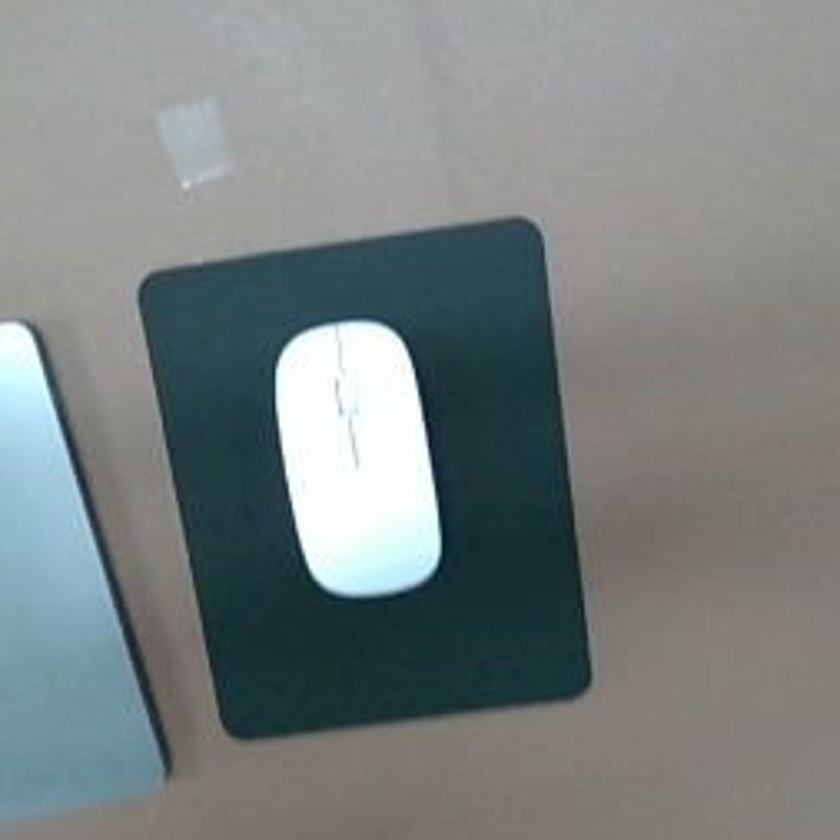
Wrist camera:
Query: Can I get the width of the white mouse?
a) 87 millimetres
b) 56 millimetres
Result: b
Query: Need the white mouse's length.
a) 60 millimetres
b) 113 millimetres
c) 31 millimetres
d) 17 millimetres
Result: b
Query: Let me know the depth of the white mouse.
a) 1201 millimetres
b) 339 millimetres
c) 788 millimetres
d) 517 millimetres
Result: d
